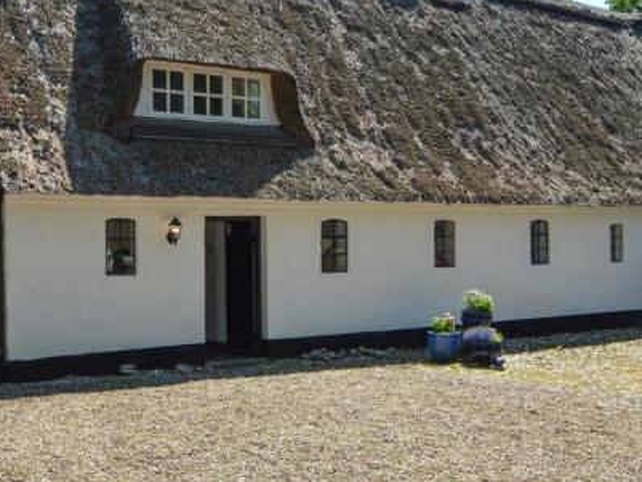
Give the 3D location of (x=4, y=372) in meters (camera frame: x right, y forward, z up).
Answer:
(-4.22, 12.00, -1.75)

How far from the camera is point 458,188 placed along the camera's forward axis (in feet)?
48.8

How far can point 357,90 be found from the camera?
15.3 metres

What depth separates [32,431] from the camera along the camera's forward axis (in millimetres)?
9076

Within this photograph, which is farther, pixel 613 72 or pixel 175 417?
pixel 613 72

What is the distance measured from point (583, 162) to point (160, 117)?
8.54 meters

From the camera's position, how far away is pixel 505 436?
28.4 ft

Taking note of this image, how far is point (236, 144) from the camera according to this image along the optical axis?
529 inches

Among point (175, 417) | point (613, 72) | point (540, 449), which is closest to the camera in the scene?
point (540, 449)

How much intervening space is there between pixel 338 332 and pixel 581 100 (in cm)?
806

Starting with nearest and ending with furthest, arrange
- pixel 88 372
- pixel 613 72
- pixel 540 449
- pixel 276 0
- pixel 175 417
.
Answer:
pixel 540 449, pixel 175 417, pixel 88 372, pixel 276 0, pixel 613 72

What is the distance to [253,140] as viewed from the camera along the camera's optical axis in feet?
44.6

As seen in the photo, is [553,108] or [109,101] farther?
[553,108]

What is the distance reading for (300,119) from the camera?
45.7ft

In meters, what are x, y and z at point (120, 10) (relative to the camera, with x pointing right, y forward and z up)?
(-3.04, 13.47, 3.55)

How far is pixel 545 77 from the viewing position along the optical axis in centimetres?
1843

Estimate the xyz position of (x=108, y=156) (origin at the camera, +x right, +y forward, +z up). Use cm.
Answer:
(-294, 1231, 119)

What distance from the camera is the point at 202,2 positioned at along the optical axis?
1445cm

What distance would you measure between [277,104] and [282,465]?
7804mm

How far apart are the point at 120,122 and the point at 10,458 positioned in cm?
589

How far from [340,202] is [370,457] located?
630 cm

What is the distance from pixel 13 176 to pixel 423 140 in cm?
698

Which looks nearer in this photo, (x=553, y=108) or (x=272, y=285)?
(x=272, y=285)
